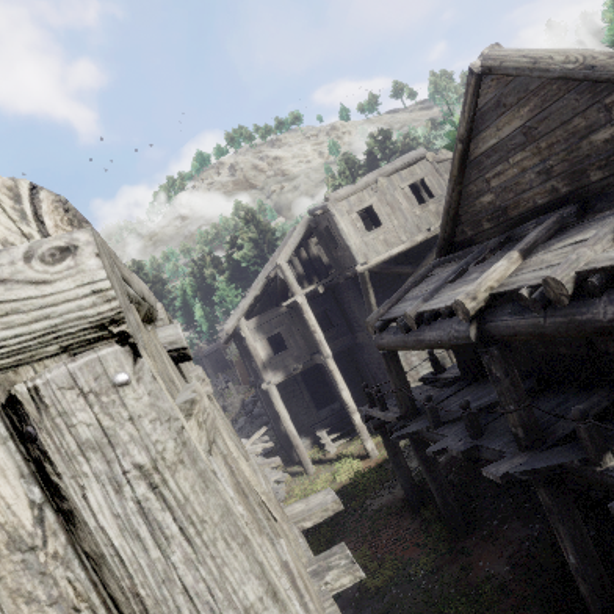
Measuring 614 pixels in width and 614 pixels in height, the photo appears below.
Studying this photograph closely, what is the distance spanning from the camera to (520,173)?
32.6ft

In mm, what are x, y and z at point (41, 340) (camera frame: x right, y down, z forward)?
(-687, 87, 1208)

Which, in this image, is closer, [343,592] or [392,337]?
[392,337]

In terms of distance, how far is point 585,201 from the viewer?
29.0 feet

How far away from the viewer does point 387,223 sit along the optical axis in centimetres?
2017

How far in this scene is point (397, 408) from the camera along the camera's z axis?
14.1 metres

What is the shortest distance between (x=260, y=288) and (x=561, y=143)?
53.0ft

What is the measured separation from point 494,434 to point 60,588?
969 cm

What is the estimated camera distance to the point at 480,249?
11.4m

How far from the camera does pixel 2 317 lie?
1179mm

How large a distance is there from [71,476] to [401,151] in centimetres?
7753

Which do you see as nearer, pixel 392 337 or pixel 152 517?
pixel 152 517

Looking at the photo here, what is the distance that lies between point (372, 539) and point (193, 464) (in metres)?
15.7

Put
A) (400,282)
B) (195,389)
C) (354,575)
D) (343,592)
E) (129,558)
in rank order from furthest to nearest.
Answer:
(400,282), (343,592), (354,575), (195,389), (129,558)

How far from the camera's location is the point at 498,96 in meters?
9.48

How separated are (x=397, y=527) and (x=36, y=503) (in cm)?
1575

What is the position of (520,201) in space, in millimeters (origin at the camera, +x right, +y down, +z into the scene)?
(3973, -2002, 10296)

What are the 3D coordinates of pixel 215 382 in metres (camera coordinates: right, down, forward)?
(-9.53, 7.80, 50.33)

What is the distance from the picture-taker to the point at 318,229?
21.9 meters

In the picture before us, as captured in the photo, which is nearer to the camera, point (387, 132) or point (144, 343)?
point (144, 343)

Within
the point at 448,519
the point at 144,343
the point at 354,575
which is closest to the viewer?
the point at 144,343

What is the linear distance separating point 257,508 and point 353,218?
58.5 feet

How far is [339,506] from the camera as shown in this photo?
5.86m
